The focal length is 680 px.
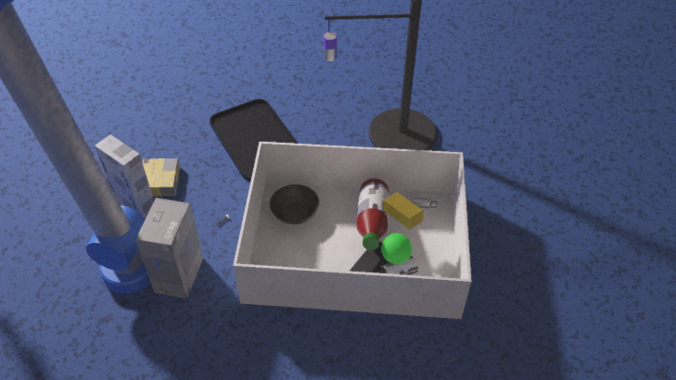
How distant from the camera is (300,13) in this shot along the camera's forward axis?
184.9cm

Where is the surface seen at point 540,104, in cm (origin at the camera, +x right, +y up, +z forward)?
(47.3, 20.1, 160.8)

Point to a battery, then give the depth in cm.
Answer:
(401, 268), 125.8 cm

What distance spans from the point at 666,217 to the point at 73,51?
4.736 feet

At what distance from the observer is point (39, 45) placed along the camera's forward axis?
1.753 m

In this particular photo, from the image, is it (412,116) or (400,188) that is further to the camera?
(412,116)

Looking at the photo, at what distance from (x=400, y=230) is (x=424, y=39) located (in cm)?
63.7

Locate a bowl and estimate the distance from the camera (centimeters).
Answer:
(294, 204), 139.3 centimeters

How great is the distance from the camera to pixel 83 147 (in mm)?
1044

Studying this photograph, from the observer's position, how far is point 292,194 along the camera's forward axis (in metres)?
1.397

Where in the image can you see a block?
(402, 210)

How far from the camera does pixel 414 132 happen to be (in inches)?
60.03

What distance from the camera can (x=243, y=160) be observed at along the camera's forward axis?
58.24 inches

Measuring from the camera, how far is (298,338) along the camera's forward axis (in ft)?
3.935

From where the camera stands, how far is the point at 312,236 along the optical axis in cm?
134.4

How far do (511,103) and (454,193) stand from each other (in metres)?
0.353

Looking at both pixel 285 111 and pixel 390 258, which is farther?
pixel 285 111

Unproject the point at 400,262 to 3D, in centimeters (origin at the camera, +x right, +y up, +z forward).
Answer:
(11.2, -13.2, 123.8)

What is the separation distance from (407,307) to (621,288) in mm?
405
